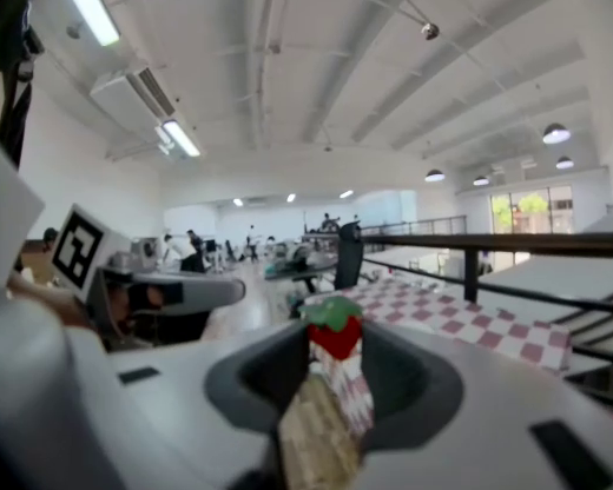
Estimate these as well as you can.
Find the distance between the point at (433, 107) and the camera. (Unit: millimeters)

2695 millimeters

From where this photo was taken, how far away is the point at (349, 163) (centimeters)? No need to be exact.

449 centimeters

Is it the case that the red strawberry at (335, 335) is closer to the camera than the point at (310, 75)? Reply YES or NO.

YES

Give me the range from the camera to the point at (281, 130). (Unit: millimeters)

3793 millimeters

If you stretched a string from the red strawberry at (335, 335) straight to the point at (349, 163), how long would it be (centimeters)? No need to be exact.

510 centimeters

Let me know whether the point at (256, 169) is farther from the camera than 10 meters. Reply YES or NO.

NO

